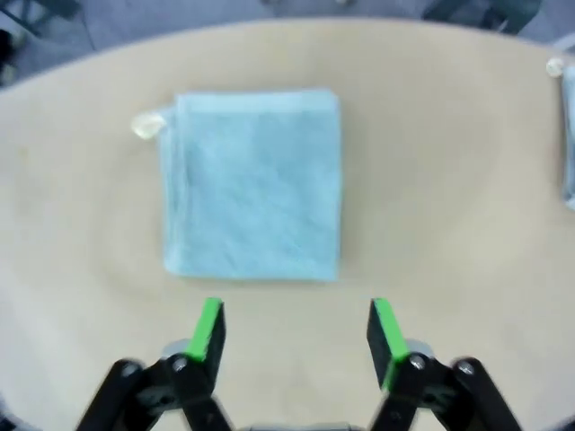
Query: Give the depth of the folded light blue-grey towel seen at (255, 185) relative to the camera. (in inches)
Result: 12.0 in
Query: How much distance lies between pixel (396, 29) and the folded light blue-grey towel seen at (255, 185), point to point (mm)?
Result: 220 mm
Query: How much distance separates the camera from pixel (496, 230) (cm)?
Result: 30.9 cm
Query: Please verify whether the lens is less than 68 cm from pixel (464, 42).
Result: yes
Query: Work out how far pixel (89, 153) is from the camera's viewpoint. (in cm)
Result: 31.8 cm
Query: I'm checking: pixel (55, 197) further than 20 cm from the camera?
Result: yes
